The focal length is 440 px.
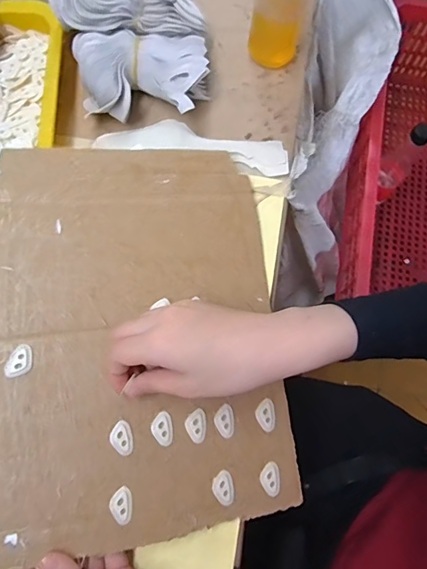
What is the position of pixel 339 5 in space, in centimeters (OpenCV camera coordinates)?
(17.8, -39.3, 61.3)

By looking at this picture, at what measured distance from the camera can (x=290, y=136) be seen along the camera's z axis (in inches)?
17.89

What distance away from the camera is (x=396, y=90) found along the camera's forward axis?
35.56 inches

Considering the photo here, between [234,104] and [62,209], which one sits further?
[234,104]

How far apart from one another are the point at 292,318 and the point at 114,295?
0.498ft

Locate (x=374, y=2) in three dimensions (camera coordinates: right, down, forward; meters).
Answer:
(0.226, -0.396, 0.609)

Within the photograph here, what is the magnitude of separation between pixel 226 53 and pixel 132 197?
0.215 m

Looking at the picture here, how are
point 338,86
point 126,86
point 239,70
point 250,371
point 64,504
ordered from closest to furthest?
point 250,371 → point 64,504 → point 126,86 → point 239,70 → point 338,86

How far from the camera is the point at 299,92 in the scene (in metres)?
0.470

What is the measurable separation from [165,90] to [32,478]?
1.159ft

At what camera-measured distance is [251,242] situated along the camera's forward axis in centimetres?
41.1

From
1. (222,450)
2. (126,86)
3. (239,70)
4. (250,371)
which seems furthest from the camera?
(239,70)

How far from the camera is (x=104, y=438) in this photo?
0.342 metres

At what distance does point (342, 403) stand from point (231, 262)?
283 mm

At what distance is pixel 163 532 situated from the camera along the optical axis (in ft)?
1.105

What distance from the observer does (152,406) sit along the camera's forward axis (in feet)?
1.167

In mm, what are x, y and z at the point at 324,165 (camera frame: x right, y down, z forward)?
(170, -183, 672)

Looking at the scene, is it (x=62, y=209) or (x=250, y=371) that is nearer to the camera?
(x=250, y=371)

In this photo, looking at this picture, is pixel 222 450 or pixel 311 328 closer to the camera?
pixel 311 328

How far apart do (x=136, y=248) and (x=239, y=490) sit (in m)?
0.217

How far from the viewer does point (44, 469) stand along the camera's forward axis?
1.075 ft

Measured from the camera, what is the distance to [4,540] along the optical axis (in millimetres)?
315

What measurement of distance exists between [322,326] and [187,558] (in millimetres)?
218
